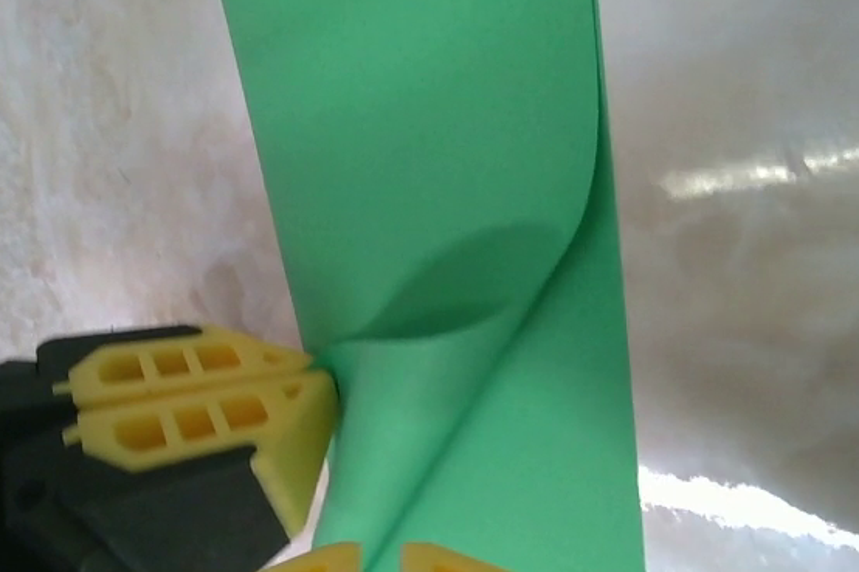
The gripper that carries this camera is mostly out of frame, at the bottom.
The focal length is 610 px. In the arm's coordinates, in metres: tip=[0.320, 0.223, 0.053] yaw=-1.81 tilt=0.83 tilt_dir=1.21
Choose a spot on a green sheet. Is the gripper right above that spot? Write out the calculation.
Green sheet: pixel (425, 96)
Where the gripper would land: (545, 462)
Error right in the image ~ -0.032 m
Error up in the image ~ 0.068 m
Image right, in the arm's axes = (cos(yaw), sin(yaw)) = (cos(-1.81), sin(-1.81)) = (-0.237, -0.972)
Image up, in the arm's axes = (-sin(yaw), cos(yaw)) = (0.972, -0.237)
Move = error right * image right + error up * image up = -0.032 * (-0.237, -0.972) + 0.068 * (0.972, -0.237) = (0.074, 0.015) m
Target = tip + move = (0.320, 0.223) + (0.074, 0.015) = (0.394, 0.238) m
Length of the move = sqrt(0.074**2 + 0.015**2) = 0.076 m
Lined up (within 0.02 m)? 0.076 >= 0.02, so no
